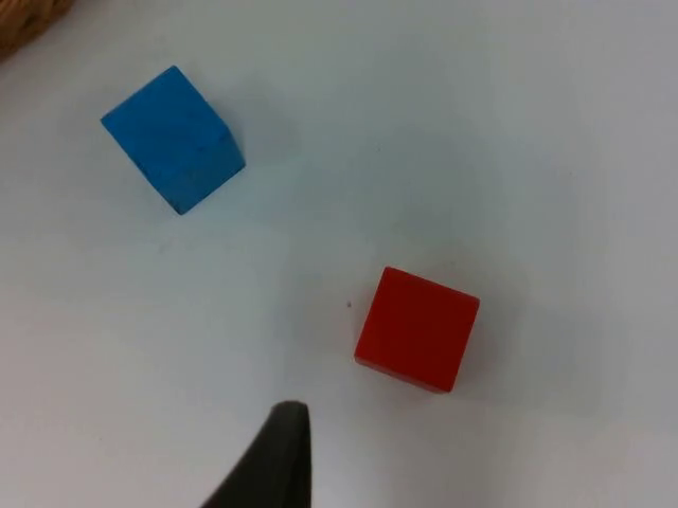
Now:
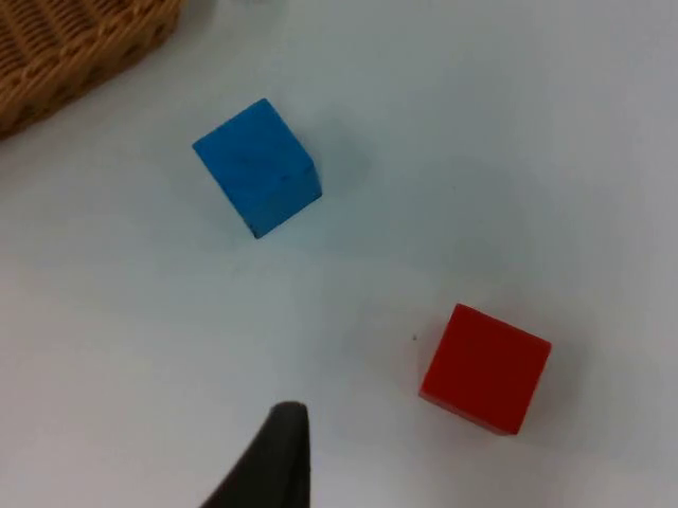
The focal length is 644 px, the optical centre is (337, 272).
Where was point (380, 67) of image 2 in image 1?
[296, 29]
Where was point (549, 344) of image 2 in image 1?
[477, 300]
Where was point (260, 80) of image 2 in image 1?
[170, 49]
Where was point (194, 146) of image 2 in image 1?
[102, 121]
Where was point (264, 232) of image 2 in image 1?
[187, 208]
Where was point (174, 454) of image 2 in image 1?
[108, 443]
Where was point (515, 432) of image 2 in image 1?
[449, 389]
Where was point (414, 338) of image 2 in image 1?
[348, 304]
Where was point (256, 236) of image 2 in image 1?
[179, 212]
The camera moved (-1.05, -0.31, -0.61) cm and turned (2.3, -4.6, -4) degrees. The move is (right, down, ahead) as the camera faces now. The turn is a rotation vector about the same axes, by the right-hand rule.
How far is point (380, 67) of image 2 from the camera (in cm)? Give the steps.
Match in image 1: (296, 29)
Lens distortion: small
Without the rotation = (296, 29) rotated by (-2.3, 4.6, 4) degrees = (364, 58)
Shift in x = 364 - 380 = -16 px
Pixels from centre = 364 - 337 = 27 px
Depth = (focal length * move right - pixels from centre * move ahead) / shift = (644 * (-1.05) - 27 * (-0.61)) / (-16) = (-676.2 - (-16.47)) / (-16) = -659.73 / (-16) = 41.2 cm
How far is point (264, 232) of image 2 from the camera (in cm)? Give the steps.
Match in image 1: (187, 208)
Lens distortion: small
Without the rotation = (187, 208) rotated by (-2.3, 4.6, 4) degrees = (245, 226)
Shift in x = 245 - 264 = -19 px
Pixels from centre = 245 - 337 = -92 px
Depth = (focal length * move right - pixels from centre * move ahead) / shift = (644 * (-1.05) - (-92) * (-0.61)) / (-19) = (-676.2 - 56.12) / (-19) = -732.32 / (-19) = 38.5 cm
